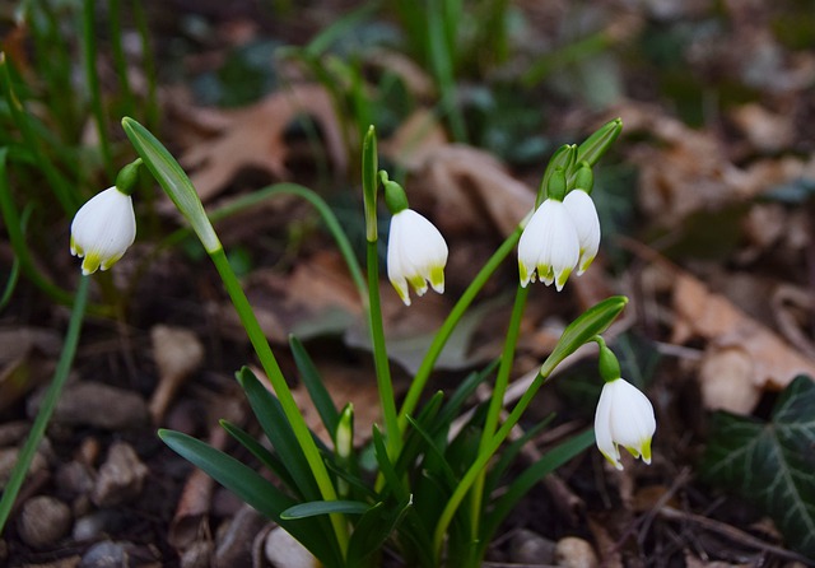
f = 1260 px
[request] How long would the white flower located at x=415, y=255 be if I held it up to a ruler?
[reply] 2.2 centimetres
[request] How wide is the white flower located at x=415, y=255, for grasping purposes?
[reply] 1.5 centimetres
[request] What's the end-to-end length of the green stem located at x=280, y=389?
[reply] 8.6 centimetres
[request] What width must the gripper clear to close on the green stem located at x=280, y=389?
[reply] 0.4 centimetres
[request] For my lab report, what is the width of the white flower cluster located at x=559, y=240?
[reply] 1.8 centimetres
[request] How wide does the hand have to open to take the narrow green leaf located at x=250, y=489?
[reply] 0.8 centimetres
